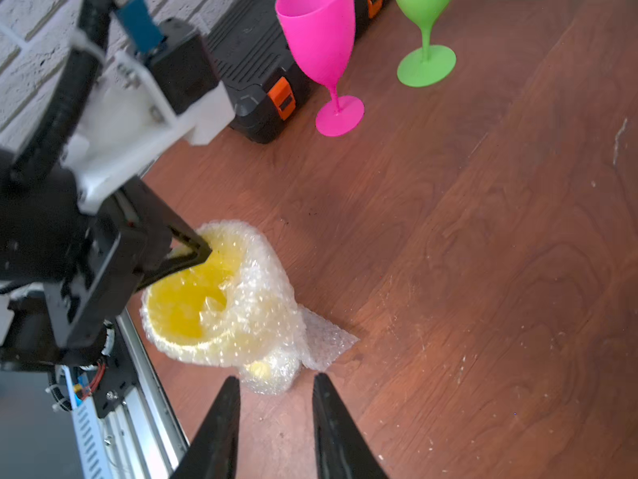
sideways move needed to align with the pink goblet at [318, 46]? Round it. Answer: That's 4 centimeters right.
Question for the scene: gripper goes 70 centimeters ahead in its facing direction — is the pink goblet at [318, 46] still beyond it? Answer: no
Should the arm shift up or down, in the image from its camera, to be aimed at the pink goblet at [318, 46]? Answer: Move the hand up.
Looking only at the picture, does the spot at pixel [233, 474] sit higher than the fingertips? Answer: No.
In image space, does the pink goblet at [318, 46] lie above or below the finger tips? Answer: The pink goblet at [318, 46] appears above the finger tips in the image.
